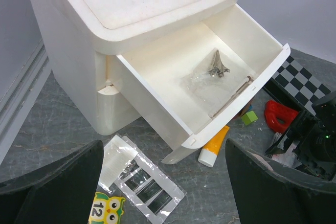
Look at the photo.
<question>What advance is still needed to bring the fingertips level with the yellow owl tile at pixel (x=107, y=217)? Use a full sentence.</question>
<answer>The remaining forward travel before the fingers are even with the yellow owl tile at pixel (x=107, y=217) is 14 mm.</answer>
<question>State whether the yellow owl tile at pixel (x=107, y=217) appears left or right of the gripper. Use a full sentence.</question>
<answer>For alignment with the yellow owl tile at pixel (x=107, y=217), the direction of travel is left.</answer>
